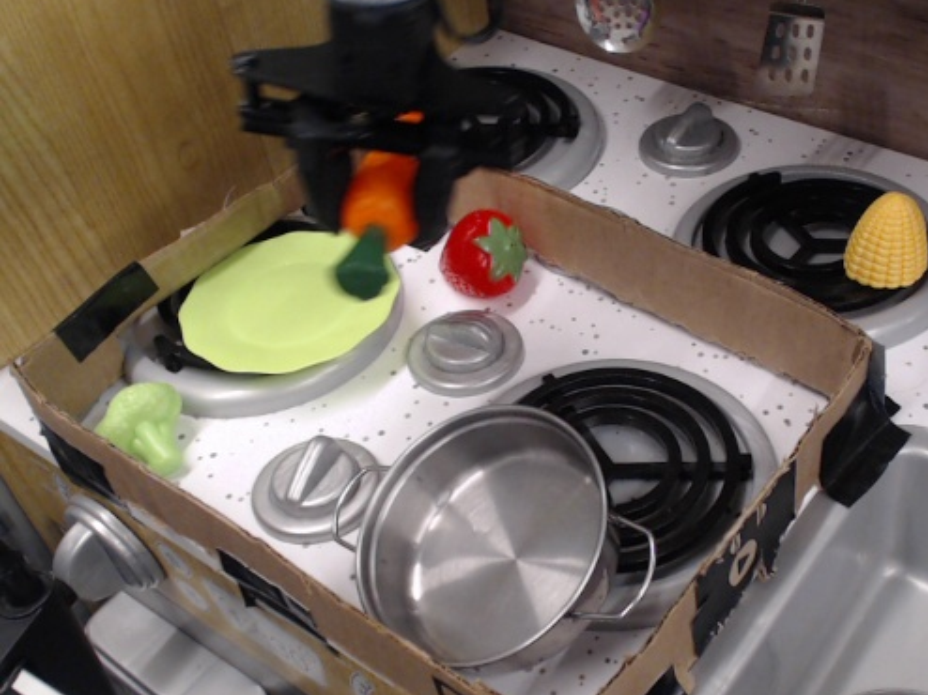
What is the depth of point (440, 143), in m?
0.41
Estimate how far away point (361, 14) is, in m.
0.36
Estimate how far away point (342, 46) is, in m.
0.38
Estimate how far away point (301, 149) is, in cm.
41.1
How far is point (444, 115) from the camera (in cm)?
39.7
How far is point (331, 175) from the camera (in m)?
0.43
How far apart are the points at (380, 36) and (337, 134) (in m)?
0.05
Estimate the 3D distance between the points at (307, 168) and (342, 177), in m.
0.03
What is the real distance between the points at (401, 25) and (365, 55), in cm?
1.9
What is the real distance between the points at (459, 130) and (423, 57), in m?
0.03
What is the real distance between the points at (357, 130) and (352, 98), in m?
0.02
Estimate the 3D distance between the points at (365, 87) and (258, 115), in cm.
5.0
